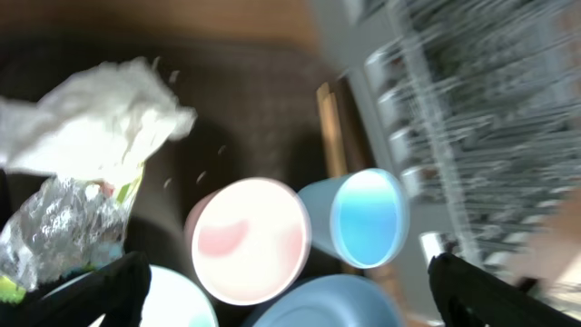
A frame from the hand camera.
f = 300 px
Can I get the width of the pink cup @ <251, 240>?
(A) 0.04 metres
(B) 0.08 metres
B
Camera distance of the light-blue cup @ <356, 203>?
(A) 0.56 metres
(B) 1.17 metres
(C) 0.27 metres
C
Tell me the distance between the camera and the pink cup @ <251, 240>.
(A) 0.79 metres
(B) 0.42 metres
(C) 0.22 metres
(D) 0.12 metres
C
